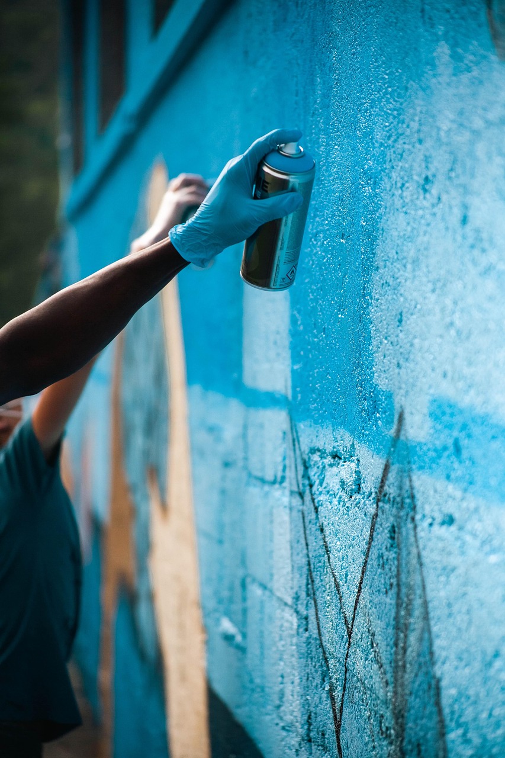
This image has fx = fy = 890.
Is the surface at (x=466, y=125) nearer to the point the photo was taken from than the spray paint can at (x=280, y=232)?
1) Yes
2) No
1)
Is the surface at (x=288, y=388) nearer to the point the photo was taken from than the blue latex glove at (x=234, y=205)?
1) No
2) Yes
1)
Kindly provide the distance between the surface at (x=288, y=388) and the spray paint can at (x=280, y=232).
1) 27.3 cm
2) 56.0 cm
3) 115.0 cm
1)
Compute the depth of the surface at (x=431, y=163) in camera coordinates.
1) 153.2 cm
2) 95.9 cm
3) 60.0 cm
2)
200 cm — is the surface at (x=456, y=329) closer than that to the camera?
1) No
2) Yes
2)
